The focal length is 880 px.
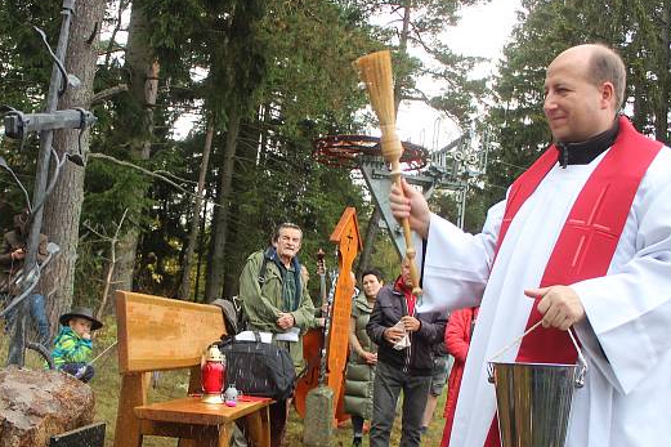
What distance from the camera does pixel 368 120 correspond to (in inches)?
1018

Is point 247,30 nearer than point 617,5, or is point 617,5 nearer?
point 247,30

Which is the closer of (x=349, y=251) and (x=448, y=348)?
(x=448, y=348)

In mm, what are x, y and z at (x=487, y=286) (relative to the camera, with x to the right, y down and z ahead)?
(508, 213, 2979)

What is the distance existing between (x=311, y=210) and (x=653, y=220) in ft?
67.7

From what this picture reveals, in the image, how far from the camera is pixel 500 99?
104 feet

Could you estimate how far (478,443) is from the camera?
2.69m

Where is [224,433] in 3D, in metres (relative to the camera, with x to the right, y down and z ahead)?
(-0.60, 1.15, 4.72)

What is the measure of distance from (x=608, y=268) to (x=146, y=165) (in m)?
13.2

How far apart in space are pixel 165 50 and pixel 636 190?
39.5 ft

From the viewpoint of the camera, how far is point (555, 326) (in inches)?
96.6

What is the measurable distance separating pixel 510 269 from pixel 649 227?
1.45 ft

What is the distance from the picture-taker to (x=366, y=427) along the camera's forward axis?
35.0 ft

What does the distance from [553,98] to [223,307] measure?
4095 mm

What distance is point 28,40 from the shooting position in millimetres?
13723

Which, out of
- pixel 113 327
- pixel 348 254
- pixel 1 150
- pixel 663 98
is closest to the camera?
pixel 348 254

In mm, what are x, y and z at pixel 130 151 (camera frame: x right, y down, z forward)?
(-3490, -1230, 14834)

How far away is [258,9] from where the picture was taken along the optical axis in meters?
13.2

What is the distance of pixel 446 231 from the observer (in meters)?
3.12

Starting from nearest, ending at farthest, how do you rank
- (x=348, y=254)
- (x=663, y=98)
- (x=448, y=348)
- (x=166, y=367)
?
(x=166, y=367)
(x=448, y=348)
(x=348, y=254)
(x=663, y=98)

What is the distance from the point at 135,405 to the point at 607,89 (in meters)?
3.10

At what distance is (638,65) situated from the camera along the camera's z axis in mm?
25683

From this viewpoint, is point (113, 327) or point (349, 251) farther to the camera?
point (113, 327)
